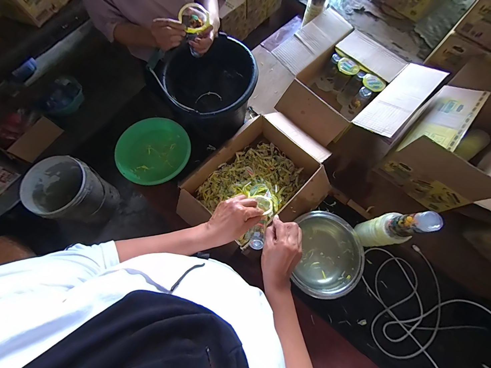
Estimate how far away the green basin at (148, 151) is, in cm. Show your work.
Endpoints: (114, 150), (191, 150)
Physical span ~ 25.7 cm
Span in pixels = 191 - 114 = 77 px
Focal length ~ 230 px
Distance from the camera = focal length * physical span / span in pixels = 230 * 25.7 / 77 = 76.8 cm
